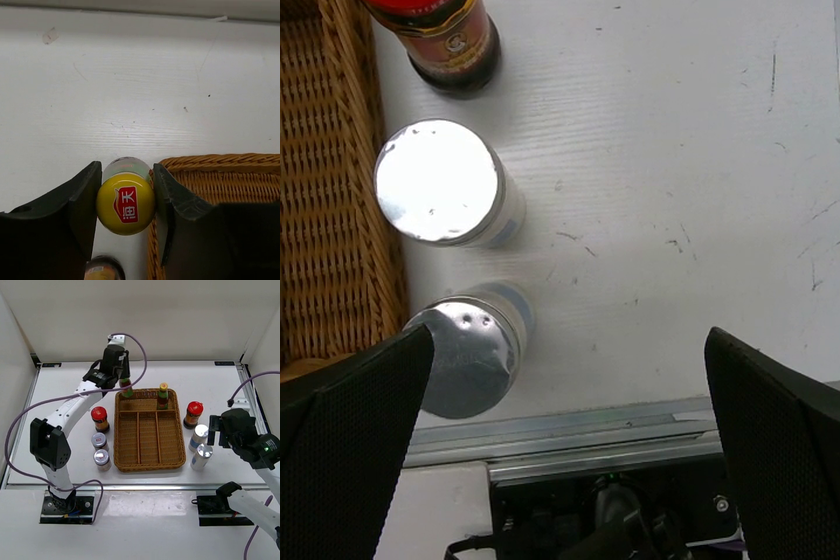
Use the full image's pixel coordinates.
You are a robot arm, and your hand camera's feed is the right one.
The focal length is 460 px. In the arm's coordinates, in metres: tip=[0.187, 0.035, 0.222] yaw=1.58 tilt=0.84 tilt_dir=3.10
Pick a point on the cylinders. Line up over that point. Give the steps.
Cylinders: at (443, 182)
Spot straight below the gripper: (565, 293)
Offset right in the image ≈ -0.056 m
Offset up in the image ≈ 0.061 m
Image right, in the arm's axes = (cos(yaw), sin(yaw)) = (cos(1.58), sin(1.58)) = (-0.009, 1.000)
Image up, in the arm's axes = (-sin(yaw), cos(yaw)) = (-1.000, -0.009)
Move = offset right × image right + offset up × image up = -0.056 × (-0.009, 1.000) + 0.061 × (-1.000, -0.009) = (-0.060, -0.057) m
Goal = tip + move = (0.187, 0.035) + (-0.060, -0.057) = (0.127, -0.022) m
Distance to move = √((-0.060)² + (-0.057)²) = 0.083 m
Lined up already (within 0.02 m)? 0.083 ≥ 0.02, so no
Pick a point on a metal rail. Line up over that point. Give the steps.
Metal rail: at (680, 426)
Spot straight below the gripper: (565, 293)
Offset right in the image ≈ 0.099 m
Offset up in the image ≈ -0.114 m
Image right, in the arm's axes = (cos(yaw), sin(yaw)) = (cos(1.58), sin(1.58)) = (-0.009, 1.000)
Image up, in the arm's axes = (-sin(yaw), cos(yaw)) = (-1.000, -0.009)
Move = offset right × image right + offset up × image up = 0.099 × (-0.009, 1.000) + (-0.114) × (-1.000, -0.009) = (0.113, 0.100) m
Goal = tip + move = (0.187, 0.035) + (0.113, 0.100) = (0.300, 0.135) m
Distance to move = √(0.113² + 0.100²) = 0.151 m
Lined up already (within 0.02 m)? 0.151 ≥ 0.02, so no
